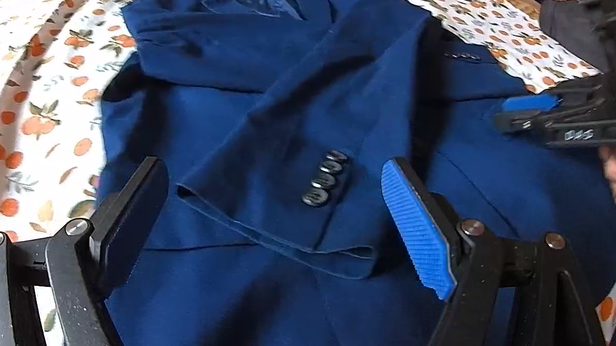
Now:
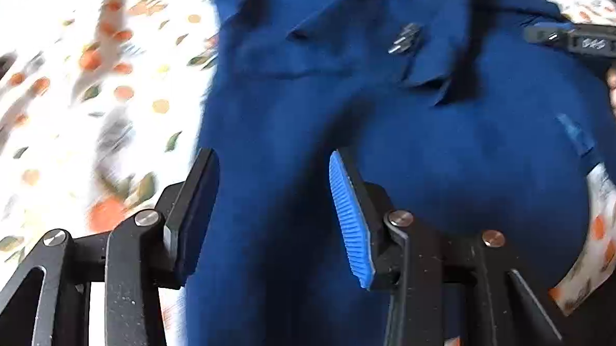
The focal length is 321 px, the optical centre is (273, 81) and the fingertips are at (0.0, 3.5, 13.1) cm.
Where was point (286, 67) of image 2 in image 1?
[173, 236]
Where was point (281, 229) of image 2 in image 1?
out of view
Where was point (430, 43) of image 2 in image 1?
[360, 179]
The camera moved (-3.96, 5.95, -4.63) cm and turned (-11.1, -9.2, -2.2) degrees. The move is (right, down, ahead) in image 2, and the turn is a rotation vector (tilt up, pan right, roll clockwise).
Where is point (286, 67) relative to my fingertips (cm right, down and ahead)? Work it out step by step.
Same point in image 1: (173, 236)
Lens distortion: too large to triangulate
Depth by eye ≈ 21.6 cm
Right of the camera = (x - centre x) · depth / focal length = (286 - 273) · 21.6 / 321 = 0.9 cm
Down from the camera = (y - centre y) · depth / focal length = (67 - 81) · 21.6 / 321 = -0.9 cm
Offset = (right, down, depth) - fingertips = (0.9, -0.9, 21.6) - (0.0, 3.5, 13.1) = (0.9, -4.4, 8.5) cm
Between the fingers? no
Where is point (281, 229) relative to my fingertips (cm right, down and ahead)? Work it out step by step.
Same point in image 1: out of view, so can't triangulate
Depth by eye ≈ 13.1 cm
Right of the camera ≈ 0.4 cm
Down from the camera ≈ 6.6 cm
Offset = (right, down, depth) - fingertips = (0.4, 6.6, 13.1) - (0.0, 3.5, 13.1) = (0.4, 3.1, 0.0) cm
Between the fingers? no
